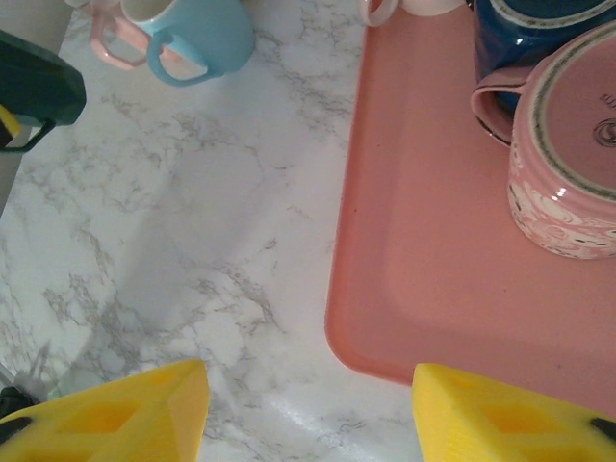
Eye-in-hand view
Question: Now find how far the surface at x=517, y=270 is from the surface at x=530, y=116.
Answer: Approx. 129 millimetres.

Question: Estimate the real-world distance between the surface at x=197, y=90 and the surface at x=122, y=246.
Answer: Approx. 194 millimetres.

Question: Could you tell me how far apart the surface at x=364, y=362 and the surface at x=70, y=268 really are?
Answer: Approx. 384 millimetres.

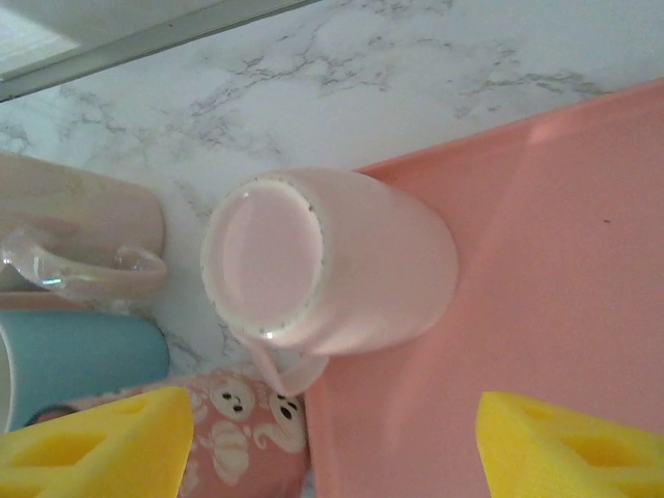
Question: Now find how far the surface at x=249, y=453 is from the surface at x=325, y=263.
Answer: Approx. 115 millimetres.

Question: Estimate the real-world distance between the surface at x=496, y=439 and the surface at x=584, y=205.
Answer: Approx. 134 millimetres.

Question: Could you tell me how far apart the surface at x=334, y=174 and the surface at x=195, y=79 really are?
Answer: Approx. 223 millimetres.

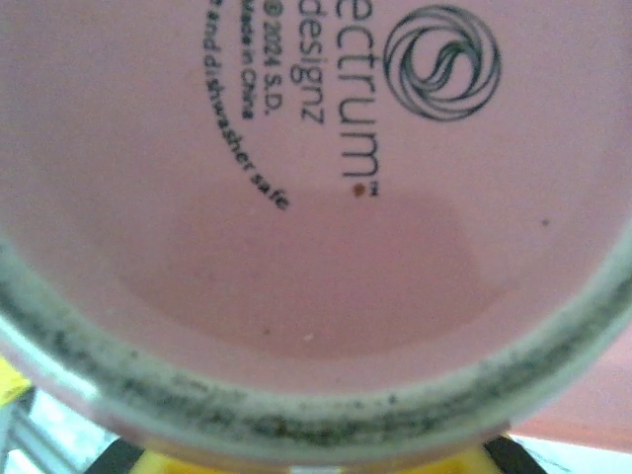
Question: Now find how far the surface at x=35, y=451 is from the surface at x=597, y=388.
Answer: Approx. 684 millimetres.

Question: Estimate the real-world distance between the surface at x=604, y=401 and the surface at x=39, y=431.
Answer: Approx. 679 millimetres.

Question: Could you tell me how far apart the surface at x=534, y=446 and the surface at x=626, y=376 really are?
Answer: Approx. 66 millimetres.

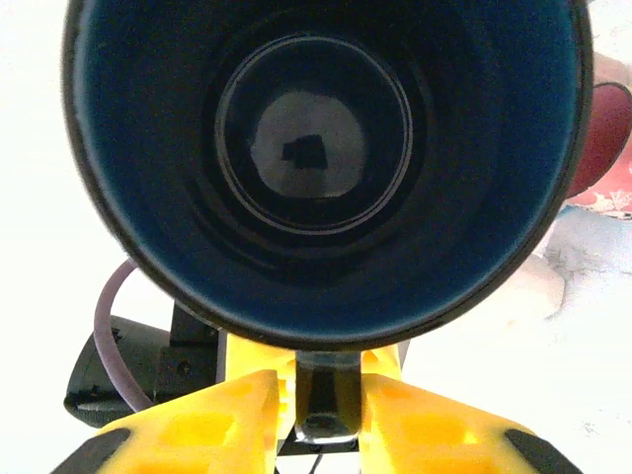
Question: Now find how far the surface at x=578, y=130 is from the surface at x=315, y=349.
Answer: Approx. 57 millimetres.

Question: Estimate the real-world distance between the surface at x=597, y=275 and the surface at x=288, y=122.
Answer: Approx. 385 millimetres.

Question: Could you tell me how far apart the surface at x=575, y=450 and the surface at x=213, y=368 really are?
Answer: Approx. 355 millimetres.

